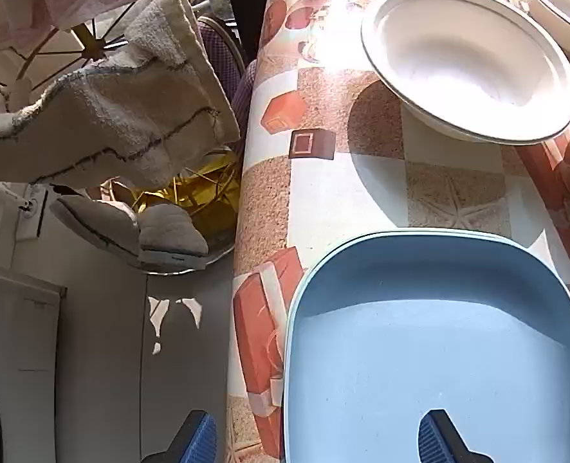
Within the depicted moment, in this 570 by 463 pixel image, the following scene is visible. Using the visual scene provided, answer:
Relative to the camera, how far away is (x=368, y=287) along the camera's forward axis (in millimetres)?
175

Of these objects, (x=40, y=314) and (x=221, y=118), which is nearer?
(x=221, y=118)

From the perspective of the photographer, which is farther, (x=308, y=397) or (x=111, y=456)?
(x=111, y=456)

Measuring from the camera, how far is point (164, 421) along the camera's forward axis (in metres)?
0.670

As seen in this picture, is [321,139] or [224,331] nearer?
[321,139]

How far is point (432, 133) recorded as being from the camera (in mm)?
219

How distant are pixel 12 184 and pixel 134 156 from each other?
0.718m

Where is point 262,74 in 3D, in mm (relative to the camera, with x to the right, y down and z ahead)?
(-17, -108, 256)

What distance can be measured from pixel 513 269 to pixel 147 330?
0.702m

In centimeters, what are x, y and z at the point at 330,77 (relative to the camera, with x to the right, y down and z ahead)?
(2.6, -9.7, 23.2)

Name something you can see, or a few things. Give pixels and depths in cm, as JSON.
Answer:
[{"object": "rack", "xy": [91, 47], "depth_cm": 40.6}, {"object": "table", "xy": [345, 187], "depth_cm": 20.7}, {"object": "blue plate", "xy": [428, 366], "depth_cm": 16.2}]

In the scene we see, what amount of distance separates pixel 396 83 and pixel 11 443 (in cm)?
75.7

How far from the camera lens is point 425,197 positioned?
0.674ft

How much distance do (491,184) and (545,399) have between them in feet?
0.403

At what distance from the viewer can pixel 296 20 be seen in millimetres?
256

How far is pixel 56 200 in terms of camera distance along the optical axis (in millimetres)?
524

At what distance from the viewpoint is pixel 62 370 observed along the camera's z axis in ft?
2.351

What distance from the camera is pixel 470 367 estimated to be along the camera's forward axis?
16.0 centimetres
